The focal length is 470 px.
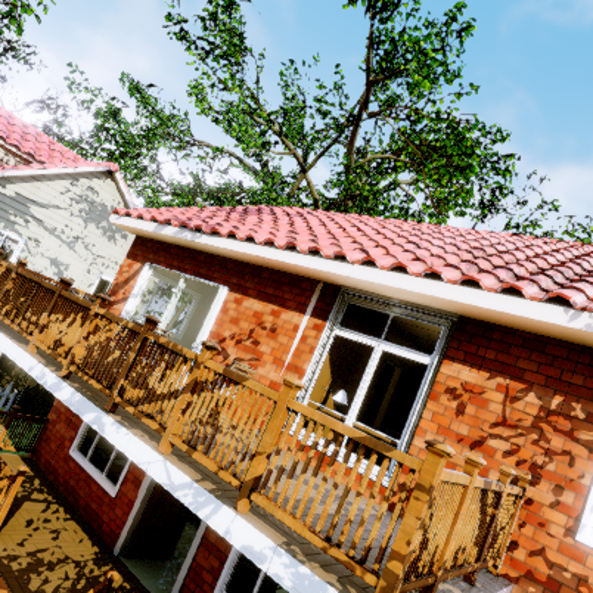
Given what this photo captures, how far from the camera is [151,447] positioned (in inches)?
173

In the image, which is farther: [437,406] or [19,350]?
[19,350]

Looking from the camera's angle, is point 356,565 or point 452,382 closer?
point 356,565

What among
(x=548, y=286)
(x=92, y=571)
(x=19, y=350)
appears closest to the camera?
(x=548, y=286)

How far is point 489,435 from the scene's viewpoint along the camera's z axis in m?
5.49

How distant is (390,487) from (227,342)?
232 inches

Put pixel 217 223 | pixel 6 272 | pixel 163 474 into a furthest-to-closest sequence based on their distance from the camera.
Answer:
pixel 217 223 > pixel 6 272 > pixel 163 474

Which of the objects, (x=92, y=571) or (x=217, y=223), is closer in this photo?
(x=92, y=571)

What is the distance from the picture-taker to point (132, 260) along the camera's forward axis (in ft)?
37.9

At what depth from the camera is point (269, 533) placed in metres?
3.43

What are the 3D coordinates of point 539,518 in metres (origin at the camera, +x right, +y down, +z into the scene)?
(2.61, 2.39, 4.90)

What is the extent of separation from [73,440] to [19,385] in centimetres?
732

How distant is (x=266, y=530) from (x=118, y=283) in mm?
9210

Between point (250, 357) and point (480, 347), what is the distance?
3.89 m

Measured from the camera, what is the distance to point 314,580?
119 inches

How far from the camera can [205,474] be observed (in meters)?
4.25

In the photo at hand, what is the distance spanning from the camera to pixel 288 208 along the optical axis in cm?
1465

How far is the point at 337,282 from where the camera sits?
7.50 meters

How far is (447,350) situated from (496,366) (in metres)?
0.66

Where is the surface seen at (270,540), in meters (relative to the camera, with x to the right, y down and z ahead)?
(-0.18, 1.74, 3.31)

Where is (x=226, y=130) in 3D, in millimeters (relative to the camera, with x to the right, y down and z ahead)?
(-4771, -11415, 33192)

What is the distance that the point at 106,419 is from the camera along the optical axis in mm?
4897

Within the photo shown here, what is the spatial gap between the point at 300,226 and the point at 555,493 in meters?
6.65
